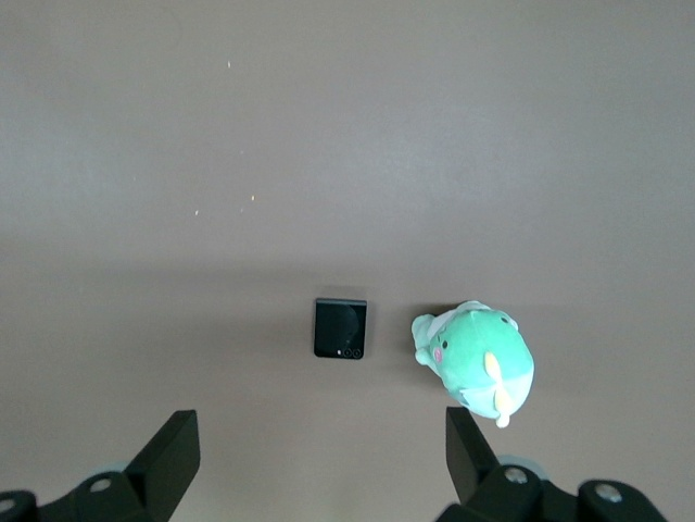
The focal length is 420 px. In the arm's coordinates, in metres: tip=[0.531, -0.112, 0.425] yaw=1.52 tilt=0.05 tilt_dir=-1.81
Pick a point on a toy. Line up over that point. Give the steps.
Toy: pixel (471, 345)
Going straight down, the gripper lands at: (353, 272)
Offset right in the picture ≈ 0.122 m
Offset up in the picture ≈ -0.052 m
Picture right, in the arm's axes = (cos(yaw), sin(yaw)) = (cos(1.52), sin(1.52)) = (0.051, 0.999)
Picture up, in the arm's axes = (-sin(yaw), cos(yaw)) = (-0.999, 0.051)
Move = offset right × picture right + offset up × picture up = 0.122 × (0.051, 0.999) + (-0.052) × (-0.999, 0.051) = (0.058, 0.119) m
New position = tip + move = (0.531, -0.112) + (0.058, 0.119) = (0.589, 0.007) m
Distance to move = √(0.058² + 0.119²) = 0.132 m
Already lined up (within 0.02 m)? 0.132 ≥ 0.02, so no
